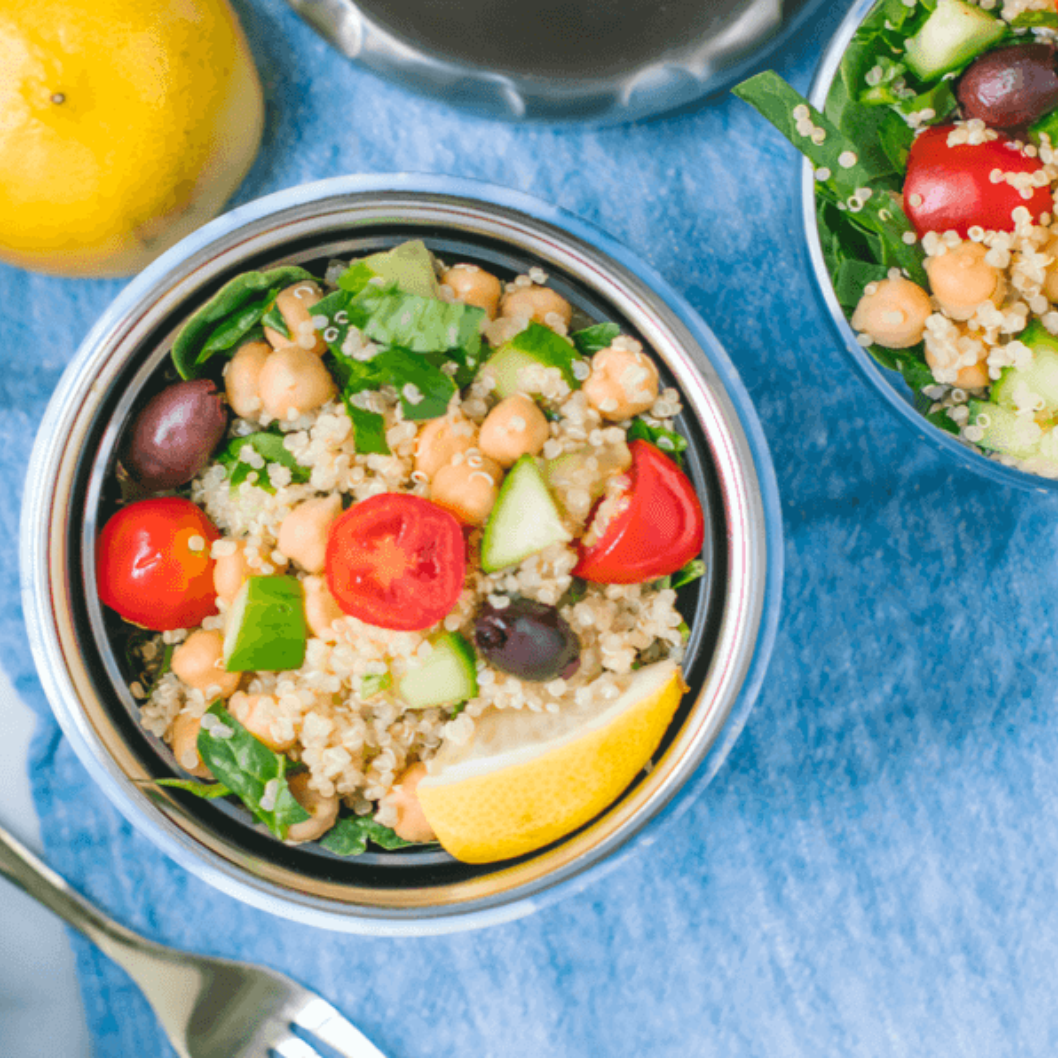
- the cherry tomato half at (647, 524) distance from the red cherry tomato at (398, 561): 0.040 m
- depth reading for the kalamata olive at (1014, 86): 0.272 m
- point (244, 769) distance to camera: 0.262 m
